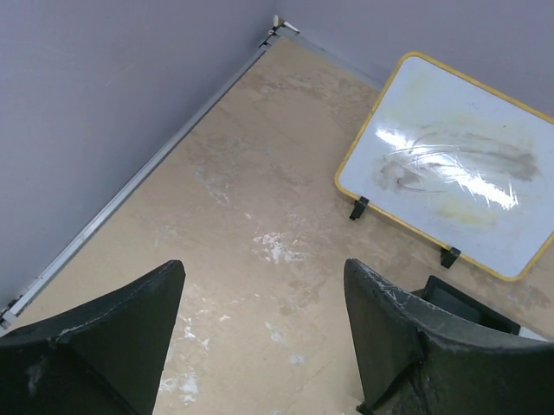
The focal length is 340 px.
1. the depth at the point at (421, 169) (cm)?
46.5 cm
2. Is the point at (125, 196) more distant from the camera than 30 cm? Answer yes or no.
yes
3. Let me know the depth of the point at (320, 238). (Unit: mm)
495 mm
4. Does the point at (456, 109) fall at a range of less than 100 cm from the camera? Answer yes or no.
yes
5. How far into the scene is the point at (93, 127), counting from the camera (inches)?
16.0 in
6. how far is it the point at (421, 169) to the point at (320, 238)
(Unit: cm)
17.1 cm
